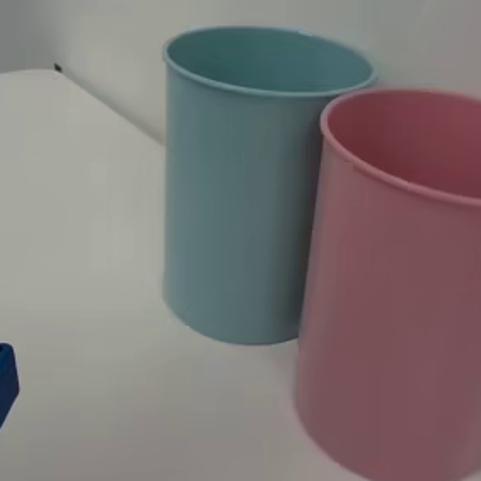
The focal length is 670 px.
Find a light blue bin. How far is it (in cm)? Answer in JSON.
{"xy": [246, 197], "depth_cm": 48.1}
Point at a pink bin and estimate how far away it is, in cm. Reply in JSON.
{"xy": [435, 299], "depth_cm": 36.8}
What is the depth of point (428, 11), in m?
0.511
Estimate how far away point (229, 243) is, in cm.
50.3
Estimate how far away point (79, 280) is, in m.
0.597
